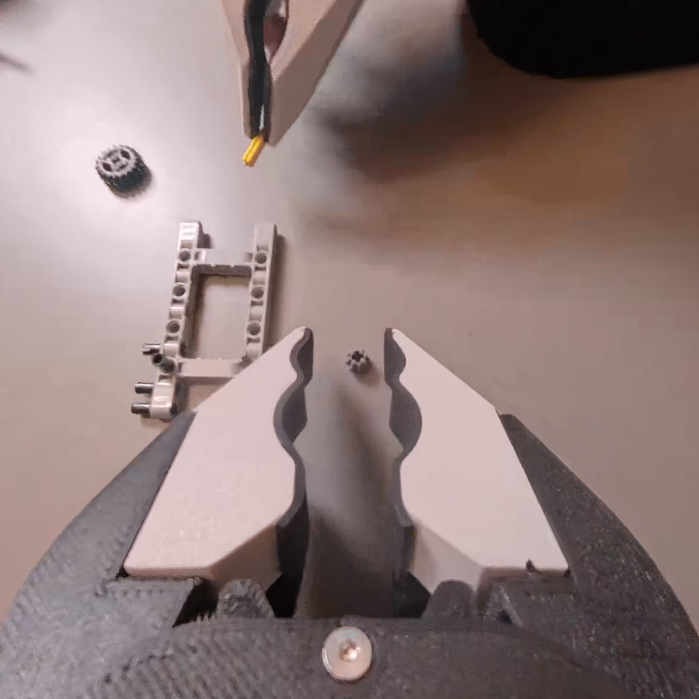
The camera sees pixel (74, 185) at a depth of 19.8 cm.
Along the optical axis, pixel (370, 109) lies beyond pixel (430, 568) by 14.6 cm.
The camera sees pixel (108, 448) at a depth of 15.5 cm.
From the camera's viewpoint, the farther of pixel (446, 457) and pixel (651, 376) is pixel (651, 376).
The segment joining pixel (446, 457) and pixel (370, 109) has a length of 19.4 cm.
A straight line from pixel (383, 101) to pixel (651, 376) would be 17.9 cm long.
